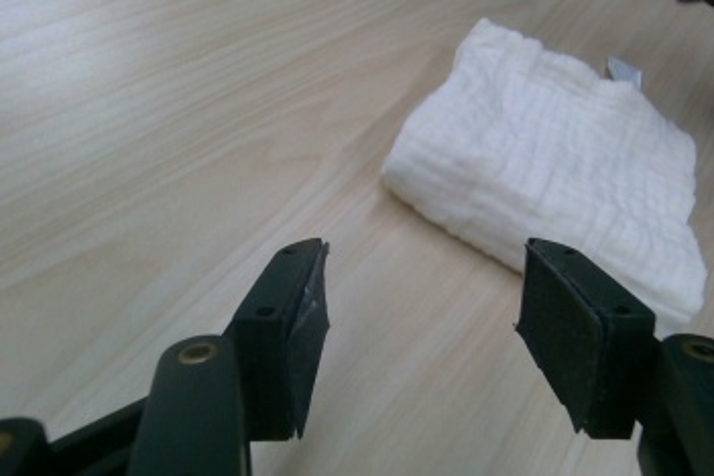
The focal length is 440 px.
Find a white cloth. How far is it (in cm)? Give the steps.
Position in the image: (540, 153)
Endpoints: (421, 105), (692, 232)
Apparent size = sqrt((692 - 421)**2 + (232 - 105)**2) = 299 px
Real size ~ 13.7 cm
Distance = focal length * real size / apparent size = 440 * 13.7 / 299 = 20.2 cm
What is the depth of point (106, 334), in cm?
14.0
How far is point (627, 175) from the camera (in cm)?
21.4
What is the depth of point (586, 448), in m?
0.16
